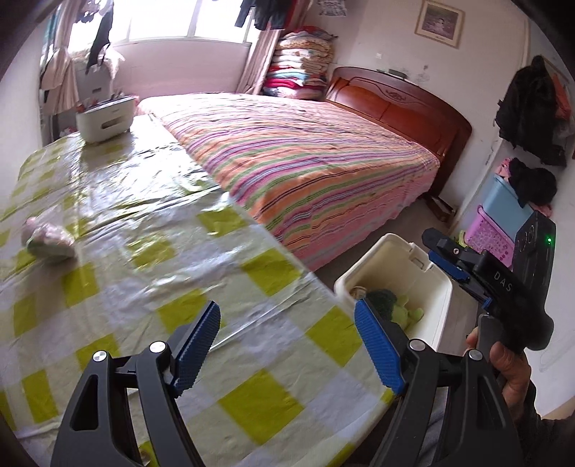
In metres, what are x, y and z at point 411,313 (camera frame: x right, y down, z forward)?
(0.237, 0.132, 0.358)

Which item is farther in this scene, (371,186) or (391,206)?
(391,206)

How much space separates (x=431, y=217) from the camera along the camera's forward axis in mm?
1646

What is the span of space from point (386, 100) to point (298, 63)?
1103mm

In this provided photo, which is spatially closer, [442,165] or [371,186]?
[371,186]

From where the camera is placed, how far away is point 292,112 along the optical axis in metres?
1.083

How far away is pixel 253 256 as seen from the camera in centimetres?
27.4

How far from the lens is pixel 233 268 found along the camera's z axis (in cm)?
25.3

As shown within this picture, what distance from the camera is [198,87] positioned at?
203.5 centimetres

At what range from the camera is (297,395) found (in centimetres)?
16.4

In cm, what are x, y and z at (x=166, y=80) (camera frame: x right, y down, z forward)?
(-136.4, -185.6, 170.2)

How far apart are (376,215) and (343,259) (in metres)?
0.244

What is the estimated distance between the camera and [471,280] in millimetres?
183

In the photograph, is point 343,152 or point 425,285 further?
point 343,152

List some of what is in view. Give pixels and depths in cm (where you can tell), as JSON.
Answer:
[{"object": "table", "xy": [151, 230], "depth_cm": 26.2}, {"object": "white container", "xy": [104, 120]}, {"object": "striped cover", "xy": [306, 154], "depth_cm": 55.6}, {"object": "white bin", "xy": [428, 287], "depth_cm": 35.0}]

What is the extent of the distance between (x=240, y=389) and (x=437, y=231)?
22.3 cm

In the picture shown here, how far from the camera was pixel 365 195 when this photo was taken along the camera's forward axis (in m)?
0.689

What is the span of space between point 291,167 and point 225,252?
0.958ft
